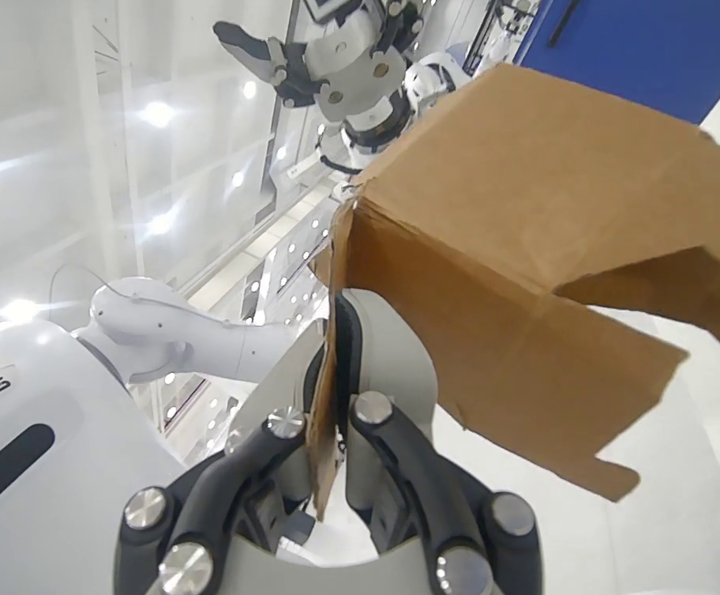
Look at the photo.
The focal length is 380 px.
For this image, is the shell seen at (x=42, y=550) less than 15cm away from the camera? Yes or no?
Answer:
no
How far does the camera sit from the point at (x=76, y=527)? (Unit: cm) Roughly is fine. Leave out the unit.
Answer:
26
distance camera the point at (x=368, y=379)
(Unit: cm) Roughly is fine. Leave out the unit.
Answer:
9
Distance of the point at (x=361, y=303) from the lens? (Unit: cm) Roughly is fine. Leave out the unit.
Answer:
11
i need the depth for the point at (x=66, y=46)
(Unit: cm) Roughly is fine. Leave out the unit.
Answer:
331
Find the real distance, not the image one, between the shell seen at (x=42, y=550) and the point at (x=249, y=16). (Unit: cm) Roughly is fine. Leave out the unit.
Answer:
593
